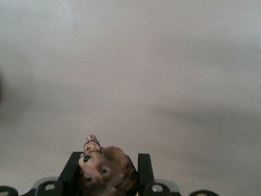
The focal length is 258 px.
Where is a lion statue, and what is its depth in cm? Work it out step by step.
Position in the image: (107, 181)
Opposite edges: (81, 187), (138, 184)
Apparent span = sqrt((138 - 81)^2 + (187 - 184)^2) = 57 px
Actual span: about 2.9 cm
Depth = focal length * actual span / apparent span = 258 * 2.9 / 57 = 13.1 cm
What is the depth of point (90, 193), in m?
0.12
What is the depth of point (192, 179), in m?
0.33
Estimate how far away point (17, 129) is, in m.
0.34
